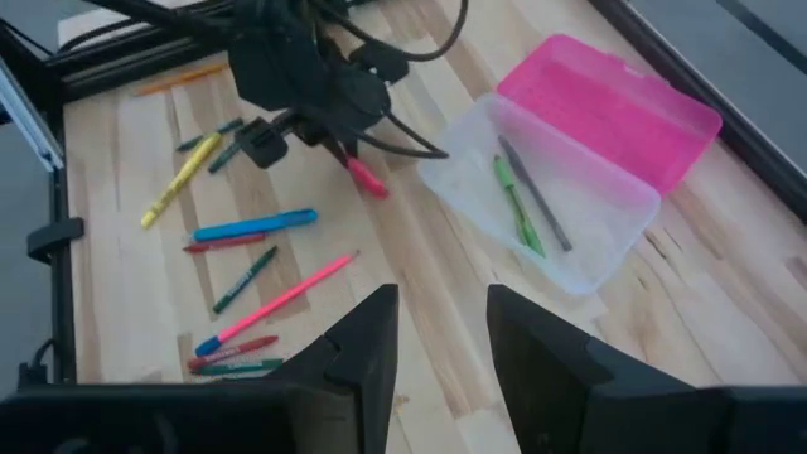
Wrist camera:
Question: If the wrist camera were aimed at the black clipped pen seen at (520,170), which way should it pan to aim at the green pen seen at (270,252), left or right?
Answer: left

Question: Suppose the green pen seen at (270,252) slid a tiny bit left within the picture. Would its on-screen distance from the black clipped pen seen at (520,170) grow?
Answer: yes

